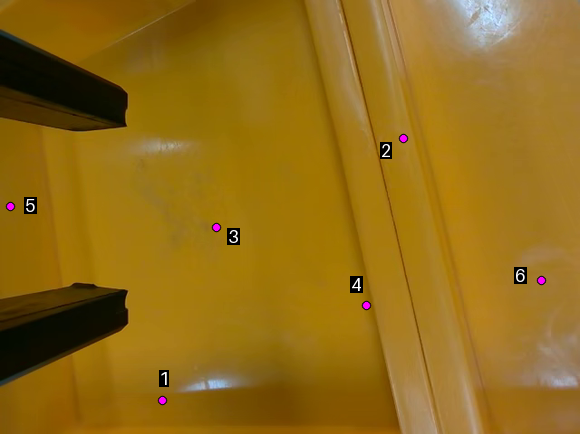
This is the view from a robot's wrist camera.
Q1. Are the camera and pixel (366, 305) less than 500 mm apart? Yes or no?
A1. Yes

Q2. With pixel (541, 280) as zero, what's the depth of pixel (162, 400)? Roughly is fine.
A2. ~85 mm

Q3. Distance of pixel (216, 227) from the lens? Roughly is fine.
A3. ~250 mm

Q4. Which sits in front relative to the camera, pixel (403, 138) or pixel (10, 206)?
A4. Pixel (403, 138)

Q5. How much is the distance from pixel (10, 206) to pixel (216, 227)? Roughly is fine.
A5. ~176 mm

